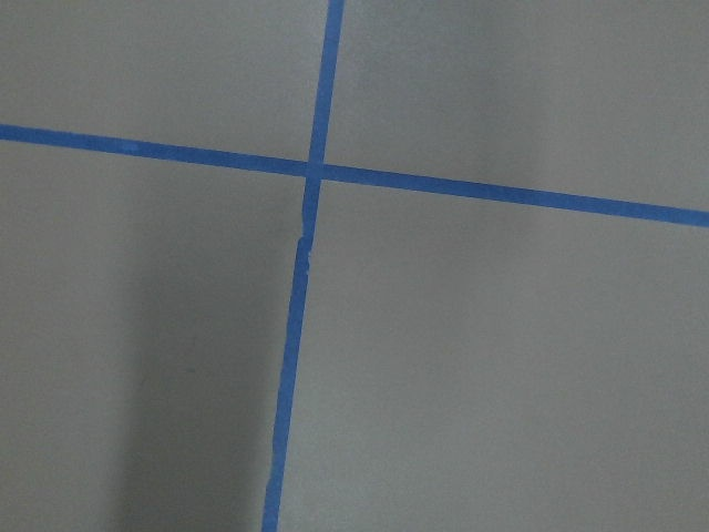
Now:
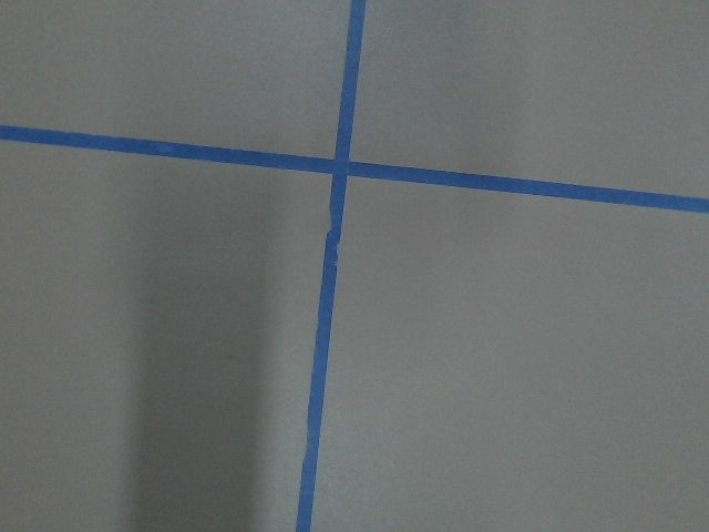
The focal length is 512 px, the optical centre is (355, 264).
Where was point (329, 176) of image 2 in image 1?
[302, 179]
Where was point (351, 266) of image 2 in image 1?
[323, 276]
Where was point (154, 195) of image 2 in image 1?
[115, 196]
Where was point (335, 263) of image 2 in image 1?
[306, 272]
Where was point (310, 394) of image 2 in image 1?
[276, 412]
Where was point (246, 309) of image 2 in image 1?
[210, 320]
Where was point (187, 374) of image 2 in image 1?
[145, 387]
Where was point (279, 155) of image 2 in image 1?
[249, 156]
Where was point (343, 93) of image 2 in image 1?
[319, 92]
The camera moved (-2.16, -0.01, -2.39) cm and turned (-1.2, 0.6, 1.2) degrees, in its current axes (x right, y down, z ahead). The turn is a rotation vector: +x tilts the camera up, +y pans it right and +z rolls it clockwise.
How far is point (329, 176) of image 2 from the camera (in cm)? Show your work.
Same point in image 1: (302, 179)
Lens distortion: small
Corrected for the turn = (302, 179) rotated by (1.2, -0.6, -1.2) degrees = (294, 169)
Disparity in x = 294 - 329 = -35 px
Pixels from centre = 294 - 355 = -61 px
Depth = (focal length * move right - pixels from centre * move ahead) / disparity = (512 * (-2.16) - (-61) * (-2.39)) / (-35) = (-1105.92 - 145.79) / (-35) = -1251.71 / (-35) = 35.8 cm
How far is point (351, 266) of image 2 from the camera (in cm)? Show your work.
Same point in image 1: (323, 276)
Lens distortion: small
Corrected for the turn = (323, 276) rotated by (1.2, -0.6, -1.2) degrees = (318, 266)
Disparity in x = 318 - 351 = -33 px
Pixels from centre = 318 - 355 = -37 px
Depth = (focal length * move right - pixels from centre * move ahead) / disparity = (512 * (-2.16) - (-37) * (-2.39)) / (-33) = (-1105.92 - 88.43) / (-33) = -1194.35 / (-33) = 36.2 cm
